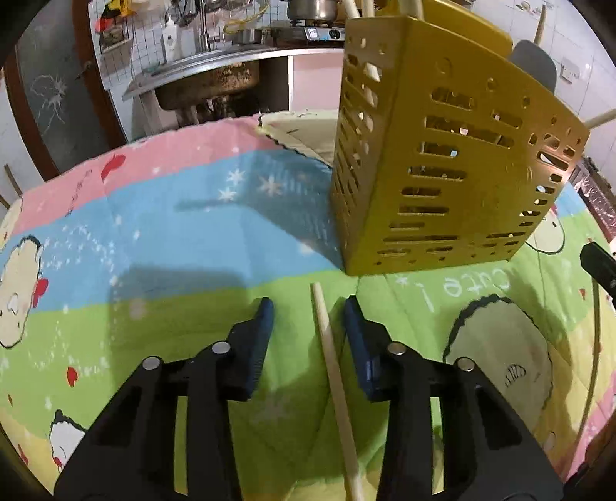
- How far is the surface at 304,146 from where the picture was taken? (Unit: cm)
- roughly 19.7 cm
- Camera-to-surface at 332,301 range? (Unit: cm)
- roughly 12.5 cm
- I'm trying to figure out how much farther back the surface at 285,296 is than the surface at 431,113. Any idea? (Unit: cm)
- roughly 6.4 cm
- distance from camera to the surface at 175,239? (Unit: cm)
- roughly 14.1 cm
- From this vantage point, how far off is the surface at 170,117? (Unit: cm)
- roughly 104.8 cm
